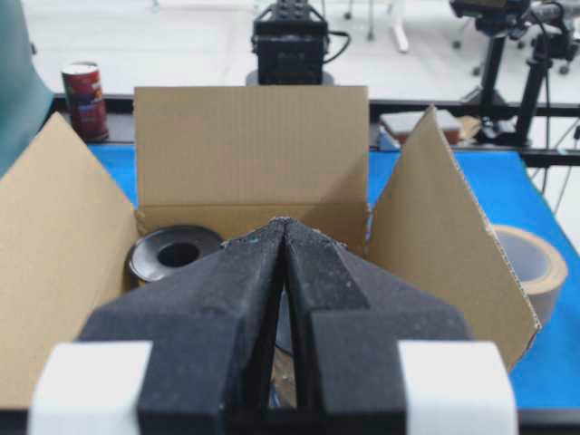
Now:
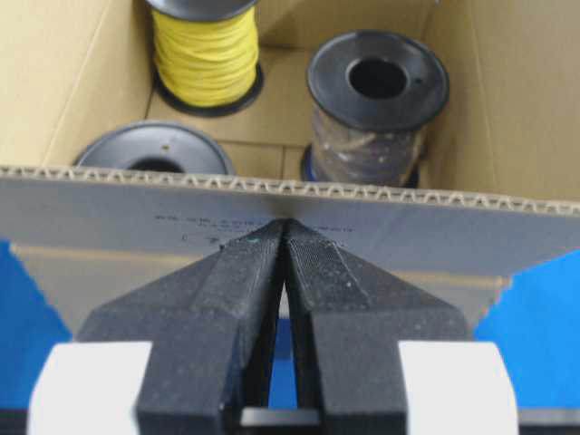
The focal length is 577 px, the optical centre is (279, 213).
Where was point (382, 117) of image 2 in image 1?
hidden
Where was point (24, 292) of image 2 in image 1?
out of view
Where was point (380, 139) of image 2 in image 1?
hidden
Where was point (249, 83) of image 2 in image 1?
hidden
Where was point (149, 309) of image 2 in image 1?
on the gripper
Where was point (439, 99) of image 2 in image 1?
hidden
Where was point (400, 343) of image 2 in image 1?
on the gripper
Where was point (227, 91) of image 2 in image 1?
hidden
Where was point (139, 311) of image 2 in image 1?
on the gripper
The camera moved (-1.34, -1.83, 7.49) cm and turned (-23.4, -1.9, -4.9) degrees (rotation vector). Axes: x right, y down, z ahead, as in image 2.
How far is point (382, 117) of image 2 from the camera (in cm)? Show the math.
Same point in image 1: hidden, so can't triangulate
Depth: about 29.1 cm
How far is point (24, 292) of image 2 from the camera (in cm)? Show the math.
Same point in image 1: out of view, so can't triangulate
Depth: about 32.7 cm
